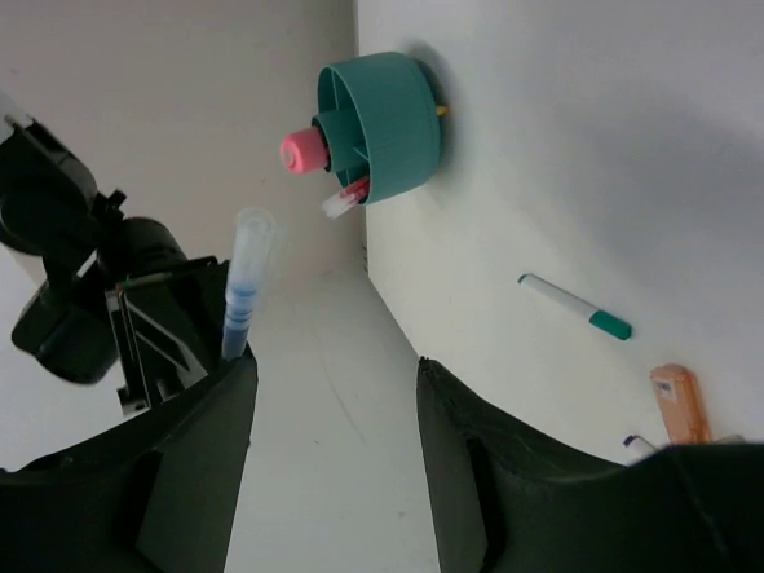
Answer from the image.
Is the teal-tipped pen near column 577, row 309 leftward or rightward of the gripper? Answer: Right, that's it.
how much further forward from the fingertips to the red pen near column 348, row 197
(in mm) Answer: It's 380 millimetres.
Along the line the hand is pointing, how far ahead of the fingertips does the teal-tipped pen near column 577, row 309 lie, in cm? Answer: The teal-tipped pen near column 577, row 309 is 18.3 centimetres ahead.
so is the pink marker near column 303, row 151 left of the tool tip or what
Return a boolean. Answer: true
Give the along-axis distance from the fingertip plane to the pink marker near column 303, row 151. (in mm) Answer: Roughly 374 millimetres.
